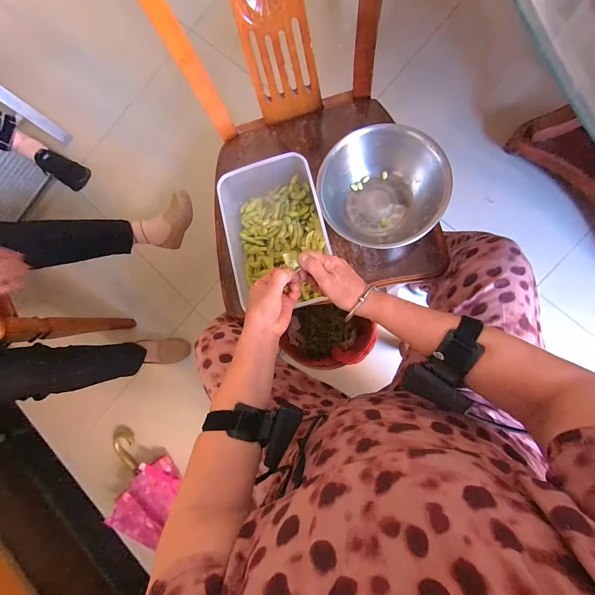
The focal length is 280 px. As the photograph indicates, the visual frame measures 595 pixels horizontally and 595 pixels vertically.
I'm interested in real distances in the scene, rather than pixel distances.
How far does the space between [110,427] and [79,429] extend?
10.4 centimetres

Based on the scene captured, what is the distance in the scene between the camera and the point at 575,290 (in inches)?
35.30

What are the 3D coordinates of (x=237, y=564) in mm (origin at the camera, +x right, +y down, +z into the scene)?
(-49, 220, 228)

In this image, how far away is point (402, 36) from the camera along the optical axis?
4.866 ft

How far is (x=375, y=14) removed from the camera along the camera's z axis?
1.568 feet

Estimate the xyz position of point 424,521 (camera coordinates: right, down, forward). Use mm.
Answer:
(89, 156, 193)

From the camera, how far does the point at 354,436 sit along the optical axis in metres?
0.308

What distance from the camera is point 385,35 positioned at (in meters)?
1.513

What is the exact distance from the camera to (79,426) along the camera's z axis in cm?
104.5

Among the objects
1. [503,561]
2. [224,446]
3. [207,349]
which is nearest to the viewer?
[503,561]

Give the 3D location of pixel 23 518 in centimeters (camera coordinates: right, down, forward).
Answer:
(-95.7, 77.3, 96.8)

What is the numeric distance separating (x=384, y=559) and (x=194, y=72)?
2.337 feet

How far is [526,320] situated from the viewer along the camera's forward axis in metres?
0.391

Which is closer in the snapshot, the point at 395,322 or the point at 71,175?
the point at 395,322

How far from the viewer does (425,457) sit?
23.5cm

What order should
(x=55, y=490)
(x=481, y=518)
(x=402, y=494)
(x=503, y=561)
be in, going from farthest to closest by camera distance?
(x=55, y=490) → (x=402, y=494) → (x=481, y=518) → (x=503, y=561)

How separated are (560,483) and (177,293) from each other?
4.151ft

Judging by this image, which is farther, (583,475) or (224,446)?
(224,446)

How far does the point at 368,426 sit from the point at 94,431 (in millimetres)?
1193

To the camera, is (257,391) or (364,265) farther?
(364,265)

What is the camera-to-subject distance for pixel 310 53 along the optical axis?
1.625ft

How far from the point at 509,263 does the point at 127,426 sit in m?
1.291

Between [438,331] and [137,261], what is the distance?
117.8 centimetres
